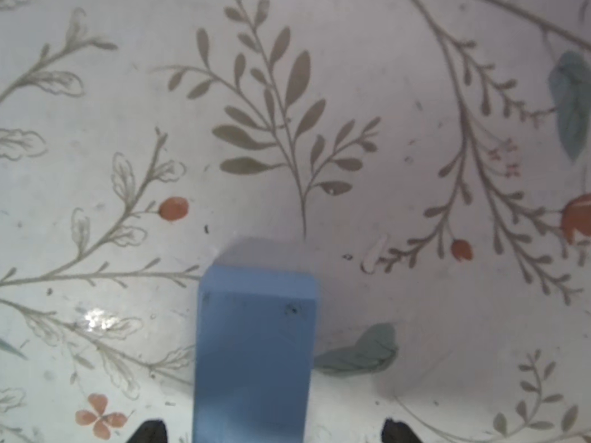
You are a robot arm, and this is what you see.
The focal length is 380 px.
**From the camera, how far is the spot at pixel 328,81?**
90 millimetres.

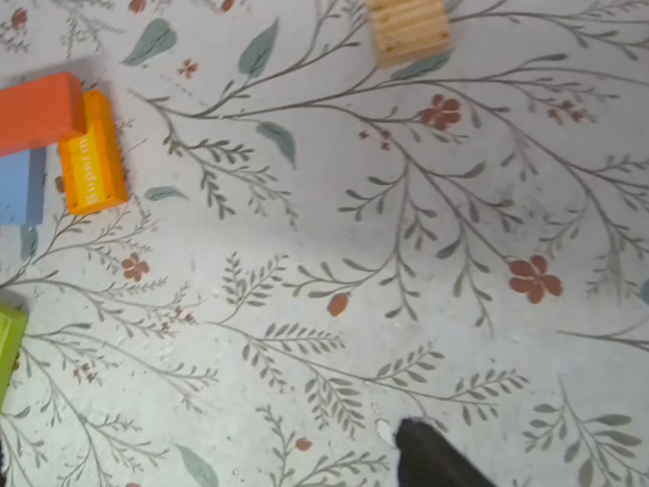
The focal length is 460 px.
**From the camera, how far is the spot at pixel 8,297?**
226 millimetres.

